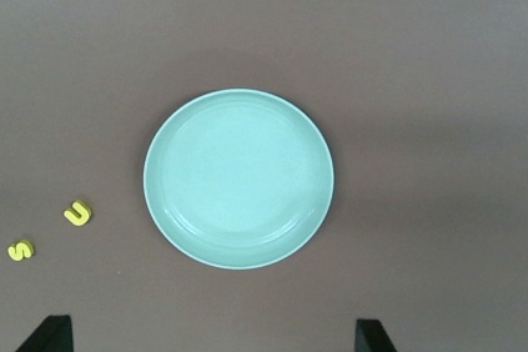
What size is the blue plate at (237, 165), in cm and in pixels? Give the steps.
Actual span ≈ 19.7 cm
Edges: (144, 179), (333, 179)
Span in pixels = 333 − 144 = 189 px
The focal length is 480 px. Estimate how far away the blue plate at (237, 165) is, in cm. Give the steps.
Distance from the camera = focal length × actual span ÷ span in pixels = 480 × 19.7 ÷ 189 = 50.0 cm
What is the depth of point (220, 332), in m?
0.580
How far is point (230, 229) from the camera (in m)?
0.538
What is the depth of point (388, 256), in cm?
55.2
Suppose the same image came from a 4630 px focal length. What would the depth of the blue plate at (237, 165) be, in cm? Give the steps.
Distance from the camera = focal length × actual span ÷ span in pixels = 4630 × 19.7 ÷ 189 = 482.6 cm
